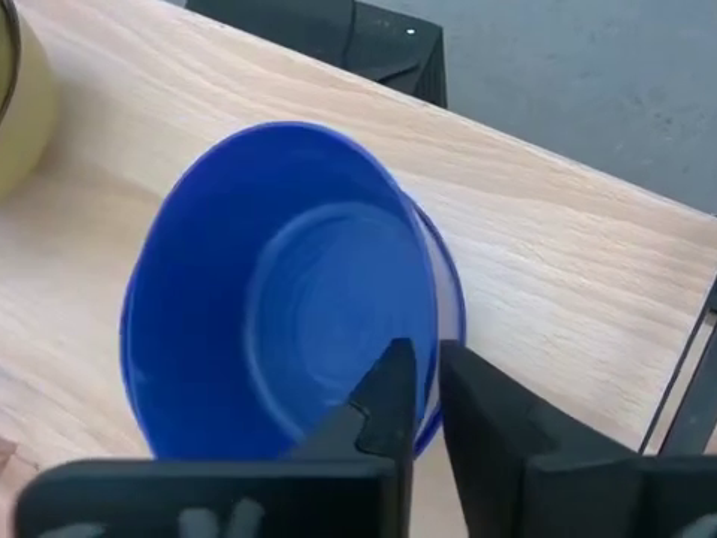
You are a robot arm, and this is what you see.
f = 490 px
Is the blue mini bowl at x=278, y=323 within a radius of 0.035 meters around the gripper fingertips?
no
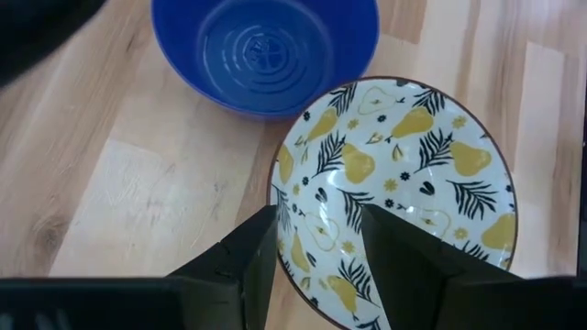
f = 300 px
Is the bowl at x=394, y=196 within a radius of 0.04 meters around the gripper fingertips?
no
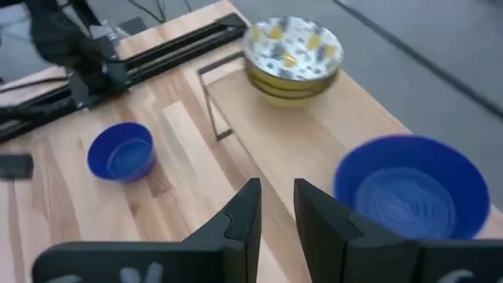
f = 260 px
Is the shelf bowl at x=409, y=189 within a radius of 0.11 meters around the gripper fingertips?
no
